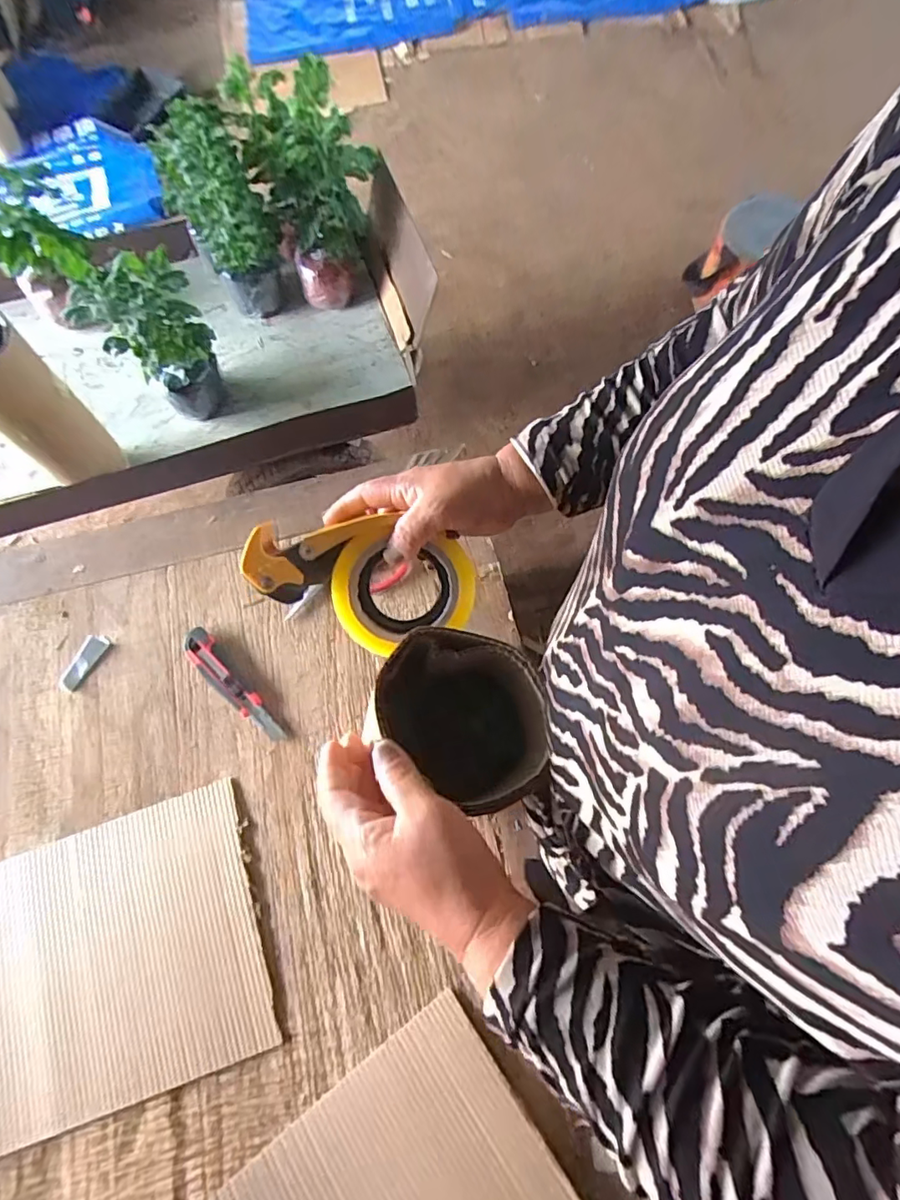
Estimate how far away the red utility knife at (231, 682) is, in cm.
70.4
